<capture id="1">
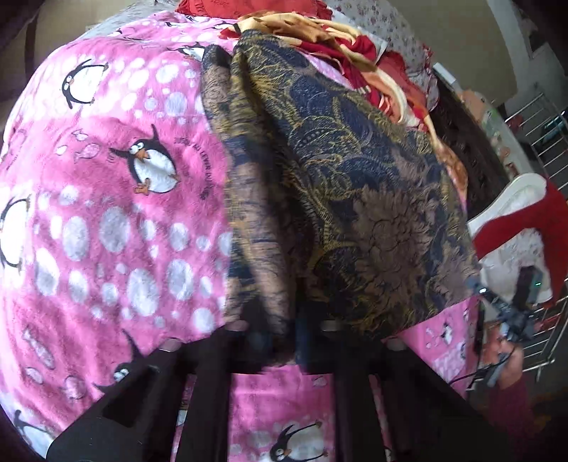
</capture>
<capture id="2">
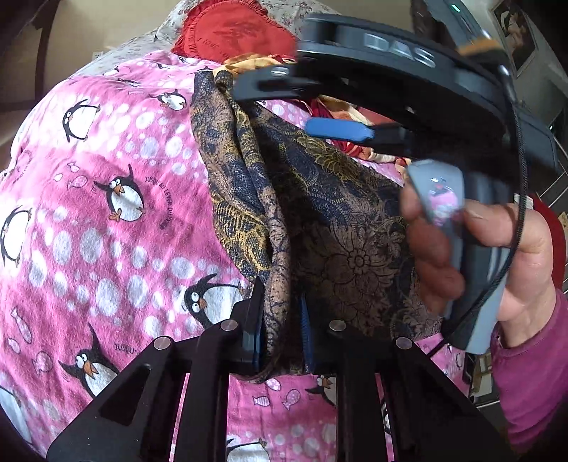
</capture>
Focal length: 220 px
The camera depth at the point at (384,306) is 223 millimeters.
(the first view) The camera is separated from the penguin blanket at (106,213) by 90 millimeters.
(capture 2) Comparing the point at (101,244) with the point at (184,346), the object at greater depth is the point at (101,244).
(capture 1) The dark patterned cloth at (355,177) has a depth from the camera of 167 millimeters.
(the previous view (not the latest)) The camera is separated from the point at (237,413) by 100 millimeters.
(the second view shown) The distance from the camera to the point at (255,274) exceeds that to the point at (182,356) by 44 millimeters.
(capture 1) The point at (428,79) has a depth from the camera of 726 millimeters.
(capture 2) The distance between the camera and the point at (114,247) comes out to 121 millimeters.
